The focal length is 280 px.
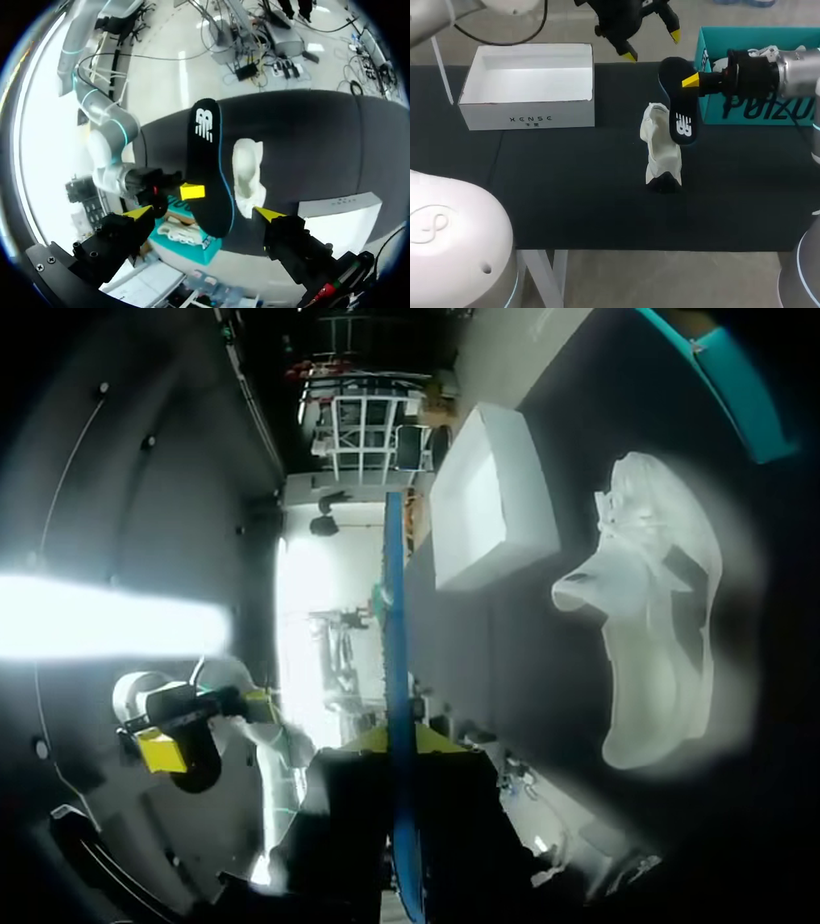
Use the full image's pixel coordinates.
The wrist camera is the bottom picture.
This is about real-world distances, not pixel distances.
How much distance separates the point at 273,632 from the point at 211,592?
1.48 metres

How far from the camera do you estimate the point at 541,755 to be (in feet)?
1.36

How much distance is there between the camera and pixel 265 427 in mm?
3125

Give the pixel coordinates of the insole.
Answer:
(397, 696)

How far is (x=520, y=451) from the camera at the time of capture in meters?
0.38

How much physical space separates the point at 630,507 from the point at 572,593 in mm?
116

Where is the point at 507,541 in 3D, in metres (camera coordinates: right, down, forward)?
(0.136, -0.105, 0.364)

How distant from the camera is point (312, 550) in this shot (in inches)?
182.06

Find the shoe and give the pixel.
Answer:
[655,619]

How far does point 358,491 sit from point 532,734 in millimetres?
5076

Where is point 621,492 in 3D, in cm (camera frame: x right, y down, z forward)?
(19.7, -11.6, 18.4)

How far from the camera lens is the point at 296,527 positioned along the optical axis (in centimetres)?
463.5

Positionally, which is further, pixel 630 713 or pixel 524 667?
pixel 524 667

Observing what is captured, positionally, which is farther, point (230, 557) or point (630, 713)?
point (230, 557)

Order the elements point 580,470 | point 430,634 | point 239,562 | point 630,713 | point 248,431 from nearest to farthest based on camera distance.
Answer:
point 630,713 → point 580,470 → point 430,634 → point 248,431 → point 239,562

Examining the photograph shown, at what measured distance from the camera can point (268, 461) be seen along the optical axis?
3.92 m

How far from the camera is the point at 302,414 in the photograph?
3.85 metres

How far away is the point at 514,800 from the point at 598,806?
1940 mm

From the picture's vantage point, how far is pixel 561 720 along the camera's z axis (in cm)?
37.4
